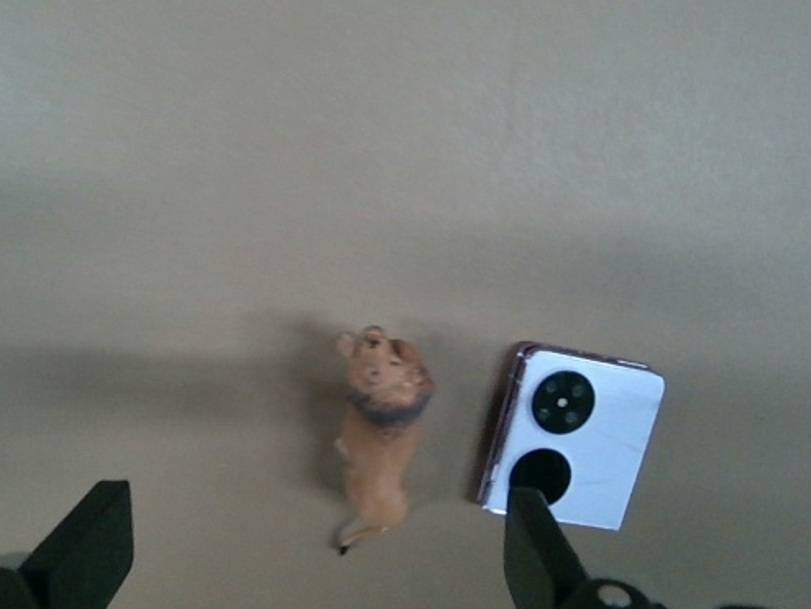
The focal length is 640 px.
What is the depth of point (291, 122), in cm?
27.8
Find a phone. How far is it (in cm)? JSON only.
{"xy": [578, 409], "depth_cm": 30.4}
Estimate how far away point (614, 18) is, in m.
0.286
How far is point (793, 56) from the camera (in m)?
0.300
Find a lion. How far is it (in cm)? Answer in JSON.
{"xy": [393, 388], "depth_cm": 23.4}
